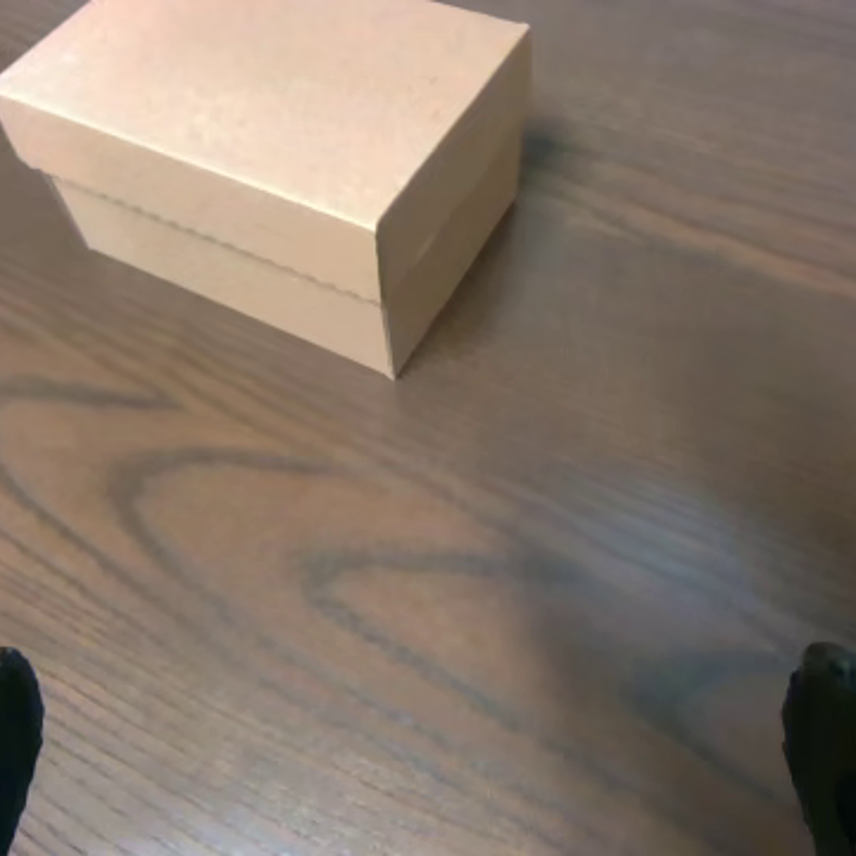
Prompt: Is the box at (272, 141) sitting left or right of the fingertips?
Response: left

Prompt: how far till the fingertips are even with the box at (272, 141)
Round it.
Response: 24 centimetres

